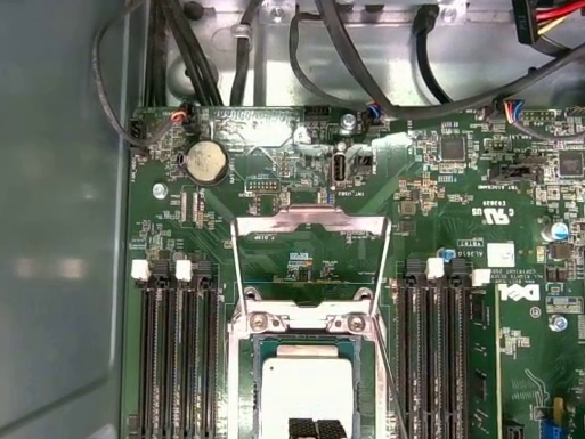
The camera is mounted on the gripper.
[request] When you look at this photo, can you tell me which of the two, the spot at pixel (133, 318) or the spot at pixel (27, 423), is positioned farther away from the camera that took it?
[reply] the spot at pixel (133, 318)
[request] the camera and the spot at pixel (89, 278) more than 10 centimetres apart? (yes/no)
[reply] yes
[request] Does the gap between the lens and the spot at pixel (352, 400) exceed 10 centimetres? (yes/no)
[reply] yes
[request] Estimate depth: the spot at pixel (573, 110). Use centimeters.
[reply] 22.9 centimetres
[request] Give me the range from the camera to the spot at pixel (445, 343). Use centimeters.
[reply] 21.1 centimetres
